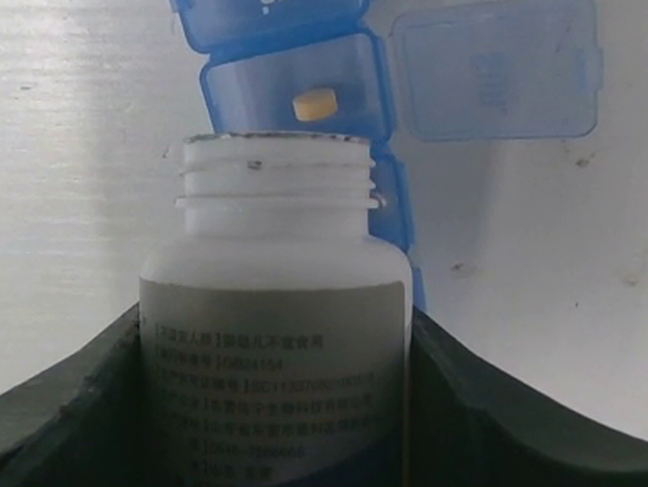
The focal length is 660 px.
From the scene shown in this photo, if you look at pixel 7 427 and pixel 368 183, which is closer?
pixel 7 427

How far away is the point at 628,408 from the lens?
215mm

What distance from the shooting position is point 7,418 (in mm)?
78

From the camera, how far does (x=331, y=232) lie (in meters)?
0.108

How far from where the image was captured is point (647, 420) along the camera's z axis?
0.715ft

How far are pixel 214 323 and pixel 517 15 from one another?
8.0cm

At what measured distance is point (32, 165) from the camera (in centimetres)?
16.7

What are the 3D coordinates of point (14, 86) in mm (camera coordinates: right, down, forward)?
(-77, -39, 156)

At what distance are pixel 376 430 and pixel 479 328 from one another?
9.8 centimetres

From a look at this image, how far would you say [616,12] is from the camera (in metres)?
0.155

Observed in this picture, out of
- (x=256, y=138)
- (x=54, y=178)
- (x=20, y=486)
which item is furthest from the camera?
(x=54, y=178)

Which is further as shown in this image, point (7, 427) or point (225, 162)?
point (225, 162)

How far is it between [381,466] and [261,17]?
8.8cm

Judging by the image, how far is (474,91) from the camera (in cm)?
13.3

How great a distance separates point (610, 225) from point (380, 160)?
0.076 metres

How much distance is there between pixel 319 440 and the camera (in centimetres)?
10.1

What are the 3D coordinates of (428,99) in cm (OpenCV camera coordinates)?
(2.2, -3.0, 13.8)

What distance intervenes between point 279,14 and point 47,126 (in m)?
0.071

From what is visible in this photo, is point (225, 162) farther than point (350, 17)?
No

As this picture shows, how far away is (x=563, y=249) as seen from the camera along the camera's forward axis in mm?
186

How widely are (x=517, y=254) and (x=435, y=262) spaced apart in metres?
0.023

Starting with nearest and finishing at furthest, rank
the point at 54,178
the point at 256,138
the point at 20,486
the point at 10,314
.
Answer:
the point at 20,486
the point at 256,138
the point at 54,178
the point at 10,314

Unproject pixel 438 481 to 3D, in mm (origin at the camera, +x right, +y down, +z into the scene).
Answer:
(18, 37, 104)
